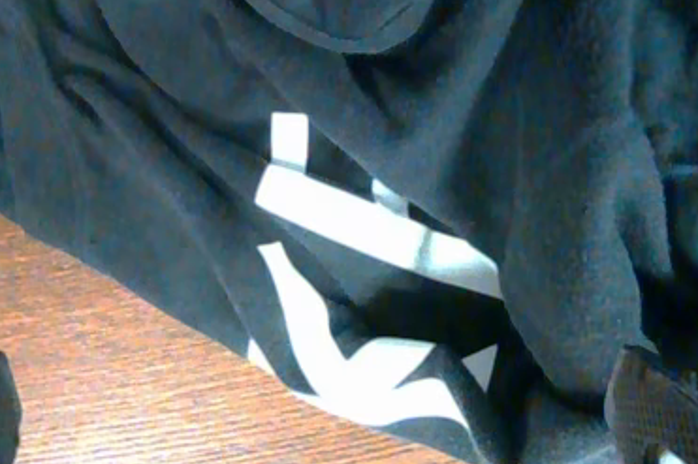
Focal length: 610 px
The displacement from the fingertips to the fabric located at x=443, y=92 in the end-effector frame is 3.2cm right, 2.2cm up and 7.4cm forward.
